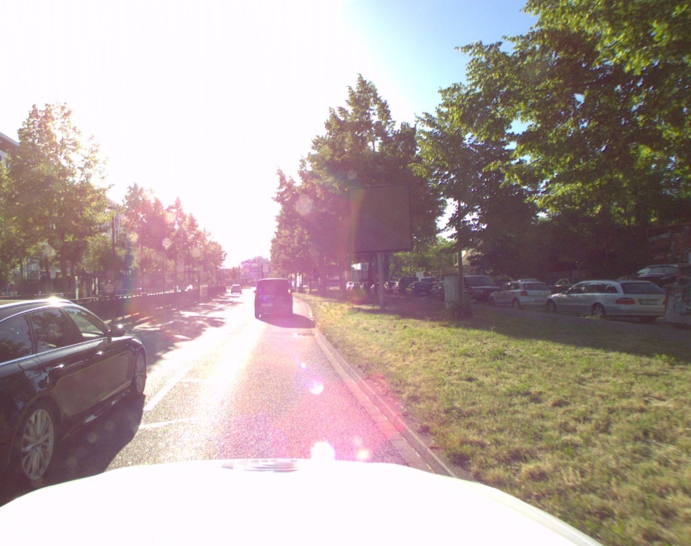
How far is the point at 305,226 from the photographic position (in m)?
32.3

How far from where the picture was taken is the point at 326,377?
7.87m

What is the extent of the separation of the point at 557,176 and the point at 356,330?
21.7ft

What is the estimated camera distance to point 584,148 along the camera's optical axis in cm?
760

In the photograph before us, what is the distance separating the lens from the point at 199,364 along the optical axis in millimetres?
8784

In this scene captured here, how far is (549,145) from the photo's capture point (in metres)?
8.32

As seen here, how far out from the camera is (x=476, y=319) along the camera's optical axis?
14986mm

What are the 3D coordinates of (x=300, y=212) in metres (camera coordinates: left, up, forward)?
(3.49, 4.27, 33.50)

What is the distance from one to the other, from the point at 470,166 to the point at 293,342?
23.8ft

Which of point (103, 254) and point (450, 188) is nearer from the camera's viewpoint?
point (450, 188)

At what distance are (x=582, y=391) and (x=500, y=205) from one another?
31.7 feet

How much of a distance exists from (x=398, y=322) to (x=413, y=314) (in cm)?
320

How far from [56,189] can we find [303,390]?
12.4 metres

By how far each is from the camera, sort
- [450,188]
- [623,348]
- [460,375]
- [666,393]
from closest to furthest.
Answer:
[666,393], [460,375], [623,348], [450,188]

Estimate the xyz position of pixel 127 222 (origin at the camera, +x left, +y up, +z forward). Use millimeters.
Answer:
(11515, 2631, 22864)

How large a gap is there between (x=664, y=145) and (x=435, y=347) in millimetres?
4745

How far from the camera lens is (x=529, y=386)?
628 centimetres

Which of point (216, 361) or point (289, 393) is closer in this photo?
point (289, 393)

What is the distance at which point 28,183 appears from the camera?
11.6 meters

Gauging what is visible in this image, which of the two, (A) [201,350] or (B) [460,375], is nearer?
(B) [460,375]

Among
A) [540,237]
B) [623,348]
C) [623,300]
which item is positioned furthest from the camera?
[540,237]

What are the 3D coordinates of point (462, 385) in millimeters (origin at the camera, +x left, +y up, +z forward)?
(-1423, -1432, 6407)

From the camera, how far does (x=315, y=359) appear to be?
32.4 feet
